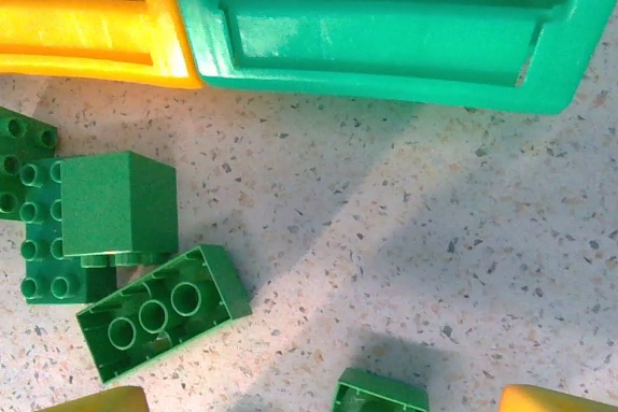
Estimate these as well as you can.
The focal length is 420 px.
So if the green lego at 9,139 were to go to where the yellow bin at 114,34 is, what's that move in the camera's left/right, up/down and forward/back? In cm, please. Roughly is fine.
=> right by 6cm, up by 3cm, back by 3cm
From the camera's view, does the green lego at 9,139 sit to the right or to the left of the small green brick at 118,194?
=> left
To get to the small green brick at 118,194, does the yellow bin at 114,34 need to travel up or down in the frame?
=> down
